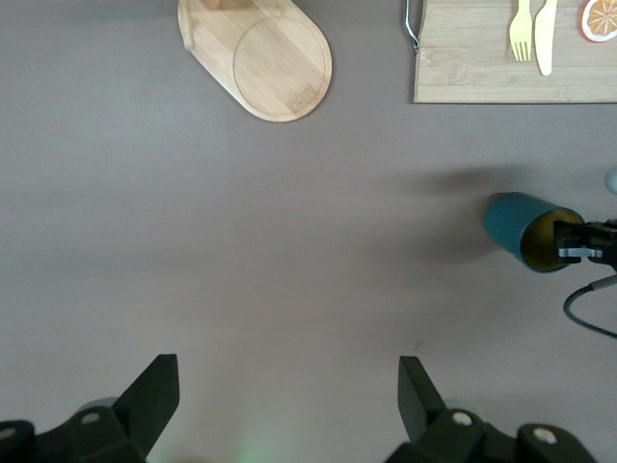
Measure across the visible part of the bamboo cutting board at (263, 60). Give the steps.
Real size ≈ 17.2 cm
Endpoints: (199, 60), (331, 60)
Size in the image = 331 − 199 = 132 px
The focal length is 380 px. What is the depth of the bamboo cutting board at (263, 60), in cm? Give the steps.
Depth = focal length × real size / size in the image = 380 × 17.2 / 132 = 49.5 cm
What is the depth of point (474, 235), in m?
0.54
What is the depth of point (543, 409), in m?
0.60
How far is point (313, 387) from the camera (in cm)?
60.7
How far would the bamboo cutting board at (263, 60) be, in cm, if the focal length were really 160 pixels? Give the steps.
Depth = focal length × real size / size in the image = 160 × 17.2 / 132 = 20.8 cm
